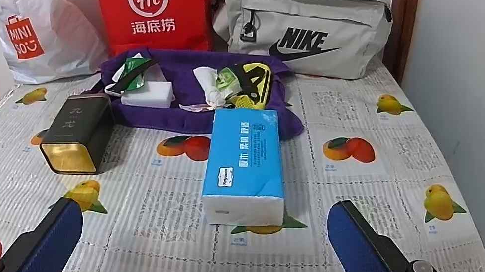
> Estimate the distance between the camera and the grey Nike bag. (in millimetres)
About 546 mm.
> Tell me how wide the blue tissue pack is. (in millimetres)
About 85 mm, judging by the image.
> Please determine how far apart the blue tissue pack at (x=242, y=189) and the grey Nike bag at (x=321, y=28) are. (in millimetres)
approx 386 mm
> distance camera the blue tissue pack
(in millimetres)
Roughly 316 mm.
